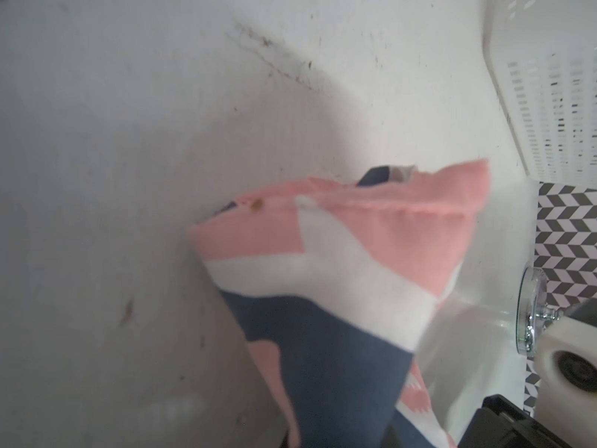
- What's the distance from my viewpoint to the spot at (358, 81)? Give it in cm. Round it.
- 11 centimeters
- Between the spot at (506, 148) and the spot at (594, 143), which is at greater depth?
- the spot at (506, 148)
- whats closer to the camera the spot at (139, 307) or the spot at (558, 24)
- the spot at (139, 307)
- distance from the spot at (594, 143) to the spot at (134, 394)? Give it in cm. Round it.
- 42 centimeters
